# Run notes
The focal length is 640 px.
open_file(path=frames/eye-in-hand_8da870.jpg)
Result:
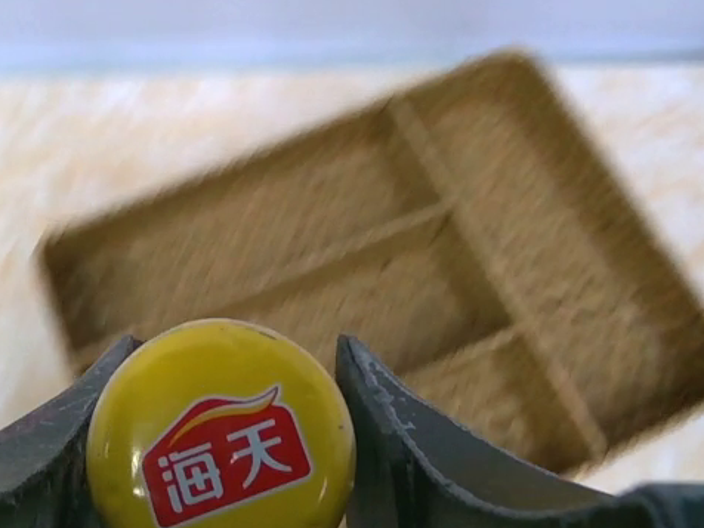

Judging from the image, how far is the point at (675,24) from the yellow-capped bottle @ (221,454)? Approximately 56.1 cm.
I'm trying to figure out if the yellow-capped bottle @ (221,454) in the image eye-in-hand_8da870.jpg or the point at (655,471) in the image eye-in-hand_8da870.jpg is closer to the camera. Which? The yellow-capped bottle @ (221,454) in the image eye-in-hand_8da870.jpg.
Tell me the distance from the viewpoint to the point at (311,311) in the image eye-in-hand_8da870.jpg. Approximately 43.0 cm.
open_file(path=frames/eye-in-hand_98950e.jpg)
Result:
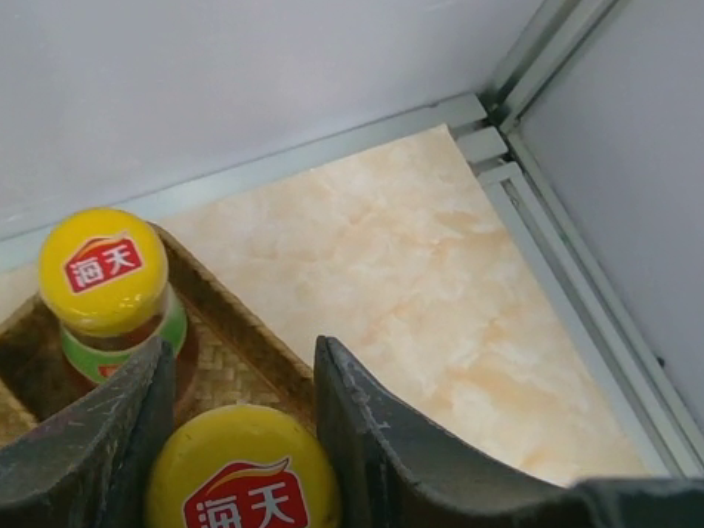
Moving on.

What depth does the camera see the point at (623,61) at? Approximately 40.0 cm.
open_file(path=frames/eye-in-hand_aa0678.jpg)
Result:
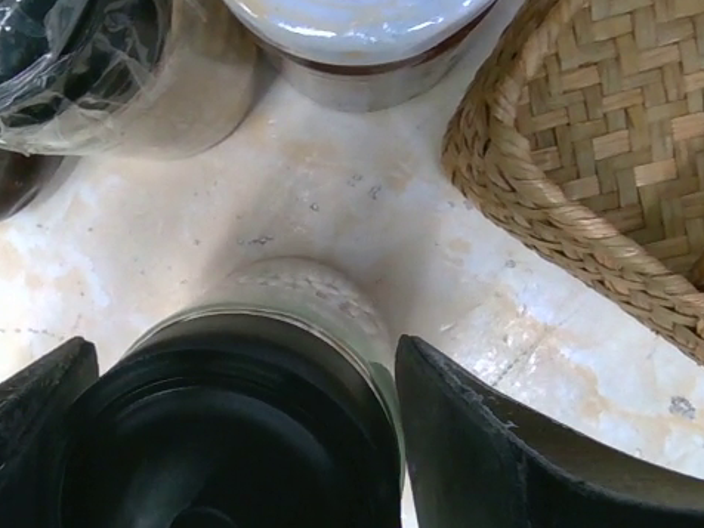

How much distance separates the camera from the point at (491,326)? Approximately 20.6 cm.
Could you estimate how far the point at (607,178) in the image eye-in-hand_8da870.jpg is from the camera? Approximately 43.5 cm.
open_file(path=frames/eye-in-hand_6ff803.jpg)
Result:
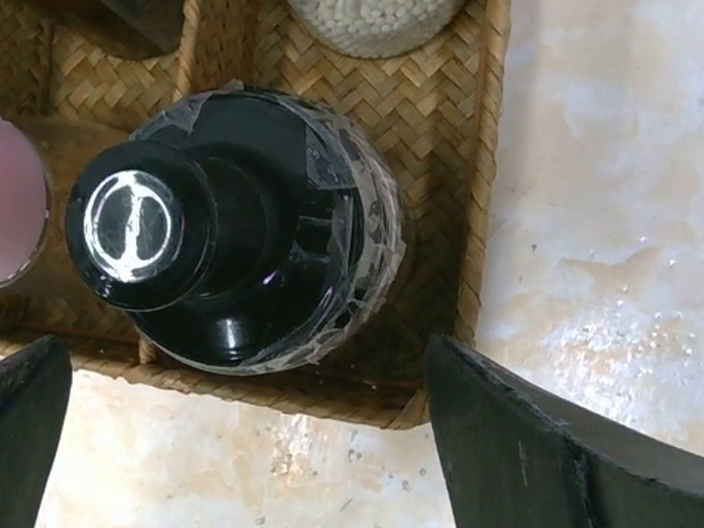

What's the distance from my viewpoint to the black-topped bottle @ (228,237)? Approximately 9.4 cm.
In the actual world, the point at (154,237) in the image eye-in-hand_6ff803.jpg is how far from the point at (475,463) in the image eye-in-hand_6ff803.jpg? Approximately 7.2 cm.
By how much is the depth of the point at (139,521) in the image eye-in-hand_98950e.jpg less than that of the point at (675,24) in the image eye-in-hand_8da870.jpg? 44.0 cm.
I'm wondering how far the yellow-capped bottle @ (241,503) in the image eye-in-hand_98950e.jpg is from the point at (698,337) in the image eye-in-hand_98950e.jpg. Approximately 40.2 cm.
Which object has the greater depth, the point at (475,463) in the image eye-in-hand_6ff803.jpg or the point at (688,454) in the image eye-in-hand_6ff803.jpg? The point at (475,463) in the image eye-in-hand_6ff803.jpg.
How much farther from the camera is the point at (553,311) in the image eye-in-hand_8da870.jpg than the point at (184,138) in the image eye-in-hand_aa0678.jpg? 28.2 cm.
